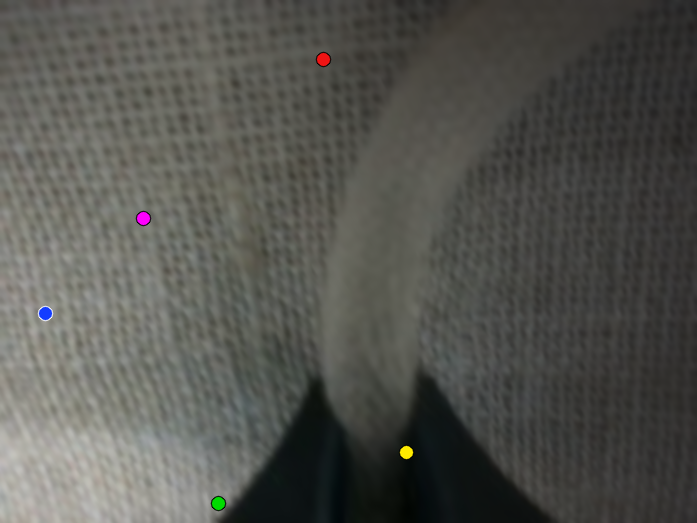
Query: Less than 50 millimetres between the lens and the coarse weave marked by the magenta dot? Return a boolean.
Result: false
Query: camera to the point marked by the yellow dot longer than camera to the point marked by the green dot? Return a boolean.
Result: false
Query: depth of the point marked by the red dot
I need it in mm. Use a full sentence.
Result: From where the picture was taken, the point marked by the red dot is about 98 millimetres away.
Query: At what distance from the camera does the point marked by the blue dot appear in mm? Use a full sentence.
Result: The distance between the lens and the point marked by the blue dot is 112 millimetres.
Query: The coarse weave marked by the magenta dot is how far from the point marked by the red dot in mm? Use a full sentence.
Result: The distance separating the point marked by the red dot and the coarse weave marked by the magenta dot is roughly 38 millimetres.
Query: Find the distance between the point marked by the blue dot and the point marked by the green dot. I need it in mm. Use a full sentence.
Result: The point marked by the green dot lies at a distance from the point marked by the blue dot of about 46 millimetres.
